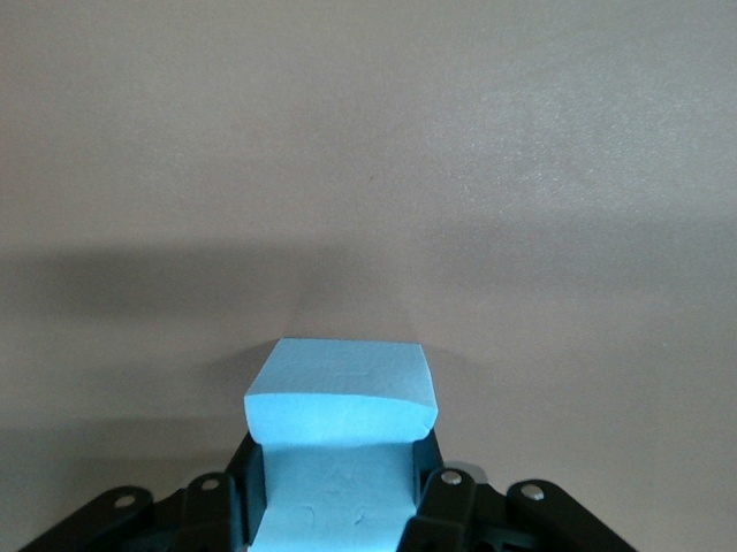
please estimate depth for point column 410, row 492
13.6cm.
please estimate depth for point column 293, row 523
13.7cm.
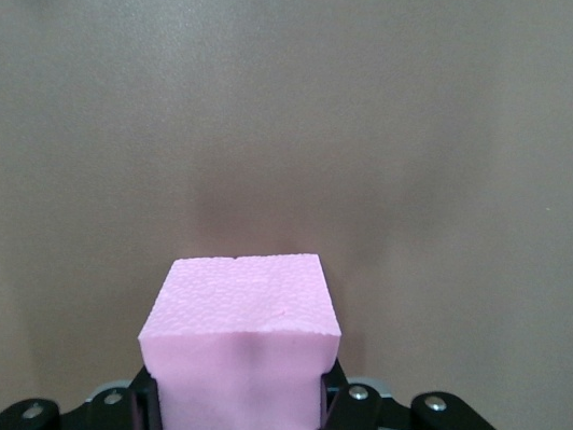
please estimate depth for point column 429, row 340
19.1cm.
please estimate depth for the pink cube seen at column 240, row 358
12.2cm.
